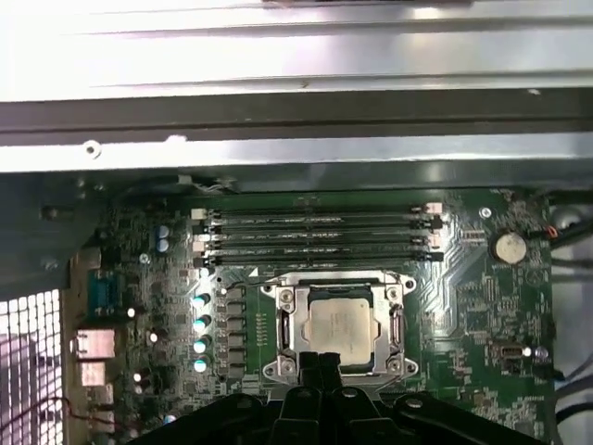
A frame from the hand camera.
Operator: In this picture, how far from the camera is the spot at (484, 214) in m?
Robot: It's roughly 0.244 meters from the lens.
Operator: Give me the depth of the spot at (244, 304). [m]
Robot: It's 0.244 meters away.
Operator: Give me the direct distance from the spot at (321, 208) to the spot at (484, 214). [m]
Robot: 0.109 meters or so.
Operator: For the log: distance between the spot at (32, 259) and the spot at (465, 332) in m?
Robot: Around 0.252 meters.
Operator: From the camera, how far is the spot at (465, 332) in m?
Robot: Roughly 0.244 meters.
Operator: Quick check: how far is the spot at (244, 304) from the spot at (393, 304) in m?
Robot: Around 0.098 meters, point to point.
